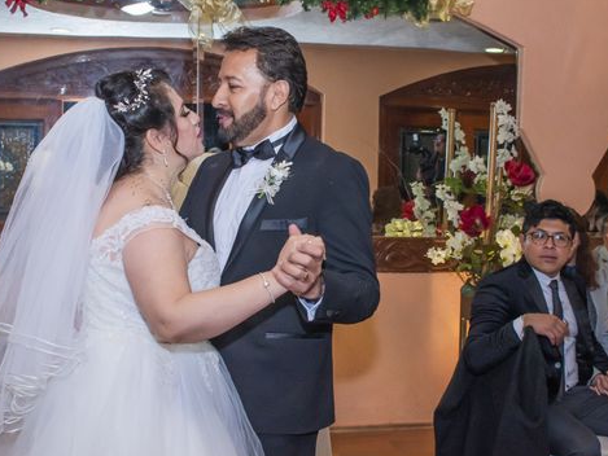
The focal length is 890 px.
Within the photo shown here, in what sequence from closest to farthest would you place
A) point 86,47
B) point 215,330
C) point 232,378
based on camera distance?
point 215,330, point 232,378, point 86,47

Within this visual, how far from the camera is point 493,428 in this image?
3089 mm

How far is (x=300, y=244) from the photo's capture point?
5.46 feet

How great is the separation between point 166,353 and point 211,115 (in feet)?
9.05

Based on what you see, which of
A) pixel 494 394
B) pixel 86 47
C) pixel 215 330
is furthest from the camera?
pixel 86 47

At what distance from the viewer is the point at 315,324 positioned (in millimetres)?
2074

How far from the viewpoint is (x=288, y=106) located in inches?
88.5

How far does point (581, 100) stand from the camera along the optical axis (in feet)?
16.8

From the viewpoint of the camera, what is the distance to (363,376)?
5.05 metres

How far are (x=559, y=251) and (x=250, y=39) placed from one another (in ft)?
5.68

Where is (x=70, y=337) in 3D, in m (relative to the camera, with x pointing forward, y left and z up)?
(1.98, 0.52, -0.24)

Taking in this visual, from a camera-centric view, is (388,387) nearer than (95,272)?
No

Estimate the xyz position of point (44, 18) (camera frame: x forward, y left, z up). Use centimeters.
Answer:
(453, 131, 106)

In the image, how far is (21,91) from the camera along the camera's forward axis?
15.2ft

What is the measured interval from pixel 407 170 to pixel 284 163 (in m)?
2.87

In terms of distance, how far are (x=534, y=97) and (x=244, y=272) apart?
3403 millimetres

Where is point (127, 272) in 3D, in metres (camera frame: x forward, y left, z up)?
(1.87, 0.37, -0.09)

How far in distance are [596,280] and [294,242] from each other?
2625 mm

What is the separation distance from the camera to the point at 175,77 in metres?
4.72

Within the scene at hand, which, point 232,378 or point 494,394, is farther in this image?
point 494,394

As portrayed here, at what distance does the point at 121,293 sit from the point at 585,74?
383 centimetres

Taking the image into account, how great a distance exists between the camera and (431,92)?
5.01 metres
